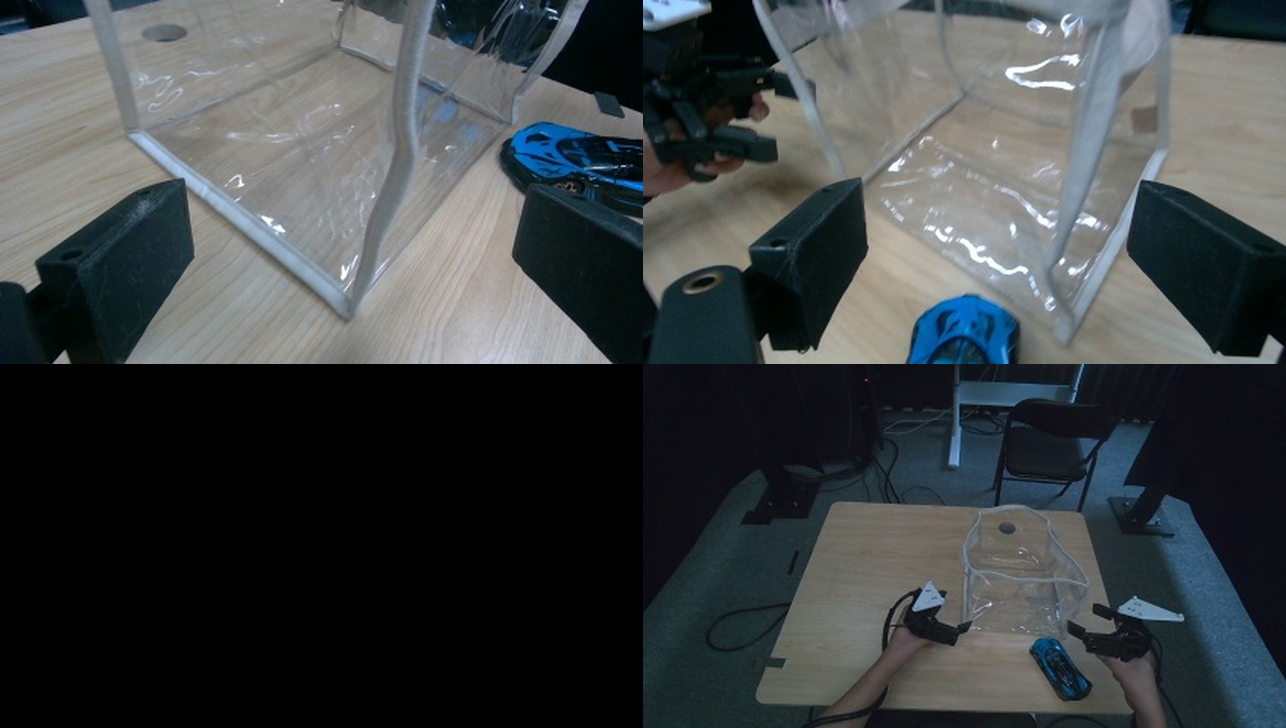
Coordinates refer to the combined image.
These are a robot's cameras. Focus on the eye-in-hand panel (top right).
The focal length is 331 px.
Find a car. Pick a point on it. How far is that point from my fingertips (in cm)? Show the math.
Where the fingertips would meet: at (989, 201), depth ≈ 11.2 cm
Car: at (965, 337), depth ≈ 20.6 cm
Forward = object depth - fingertip depth = 20.6 - 11.2 = 9.4 cm
Right of the fingertips ≈ -0.8 cm
Down from the fingertips ≈ 9.1 cm
Distance = √(forward² + right² + down²) = √(9.4² + (-0.8)² + 9.1²) = 13.1 cm
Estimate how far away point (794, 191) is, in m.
0.367
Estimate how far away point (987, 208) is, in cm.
30.0
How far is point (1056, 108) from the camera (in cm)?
38.4
